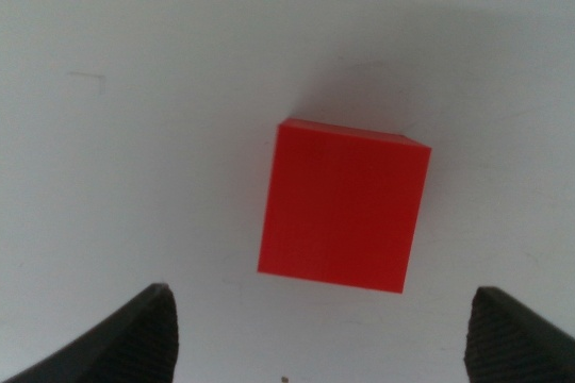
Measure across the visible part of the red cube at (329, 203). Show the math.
Actual span ≈ 4.7 cm
Edges: (269, 194), (415, 217)
Span in the image = √((415 − 269)² + (217 − 194)²) = 148 px
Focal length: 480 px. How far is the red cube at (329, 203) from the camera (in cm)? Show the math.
Depth = focal length × actual span / span in the image = 480 × 4.7 / 148 = 15.2 cm
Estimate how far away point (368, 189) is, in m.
0.151
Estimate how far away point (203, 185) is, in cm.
20.2
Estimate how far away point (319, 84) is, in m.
0.193
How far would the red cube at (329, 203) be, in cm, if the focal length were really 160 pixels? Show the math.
Depth = focal length × actual span / span in the image = 160 × 4.7 / 148 = 5.1 cm
